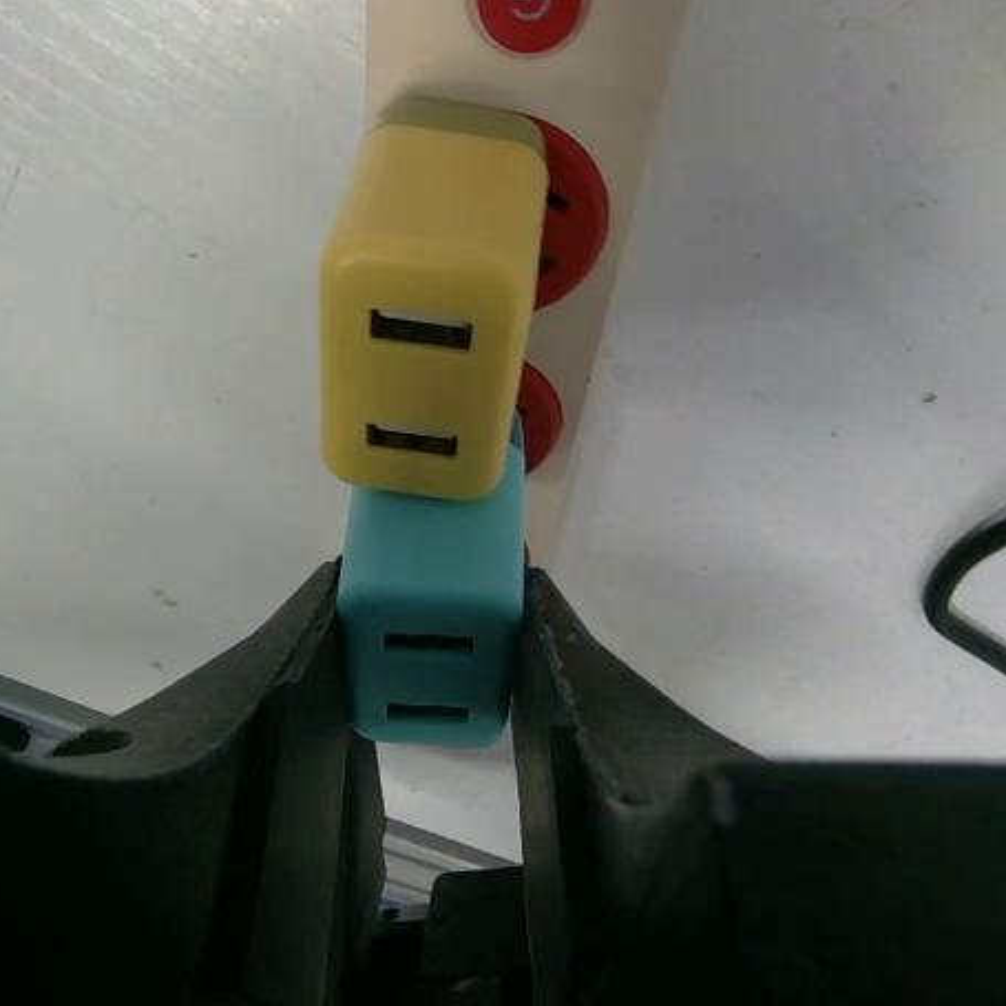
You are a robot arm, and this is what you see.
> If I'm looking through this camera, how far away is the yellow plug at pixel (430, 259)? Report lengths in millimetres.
The camera sees the yellow plug at pixel (430, 259) at a depth of 99 mm.
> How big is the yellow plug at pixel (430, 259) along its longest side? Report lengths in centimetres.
The span of the yellow plug at pixel (430, 259) along its longest direction is 6 cm.
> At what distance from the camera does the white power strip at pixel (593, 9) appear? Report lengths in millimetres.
The white power strip at pixel (593, 9) has a depth from the camera of 119 mm.
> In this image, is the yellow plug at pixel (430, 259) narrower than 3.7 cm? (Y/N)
Y
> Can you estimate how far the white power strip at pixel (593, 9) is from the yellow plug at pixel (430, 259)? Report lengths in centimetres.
The yellow plug at pixel (430, 259) and the white power strip at pixel (593, 9) are 5 cm apart.
